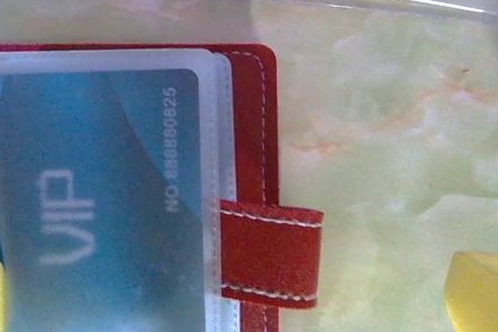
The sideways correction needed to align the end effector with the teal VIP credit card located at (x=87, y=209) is 0.030 m left.
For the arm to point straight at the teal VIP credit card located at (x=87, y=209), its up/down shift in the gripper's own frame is 0.012 m up.
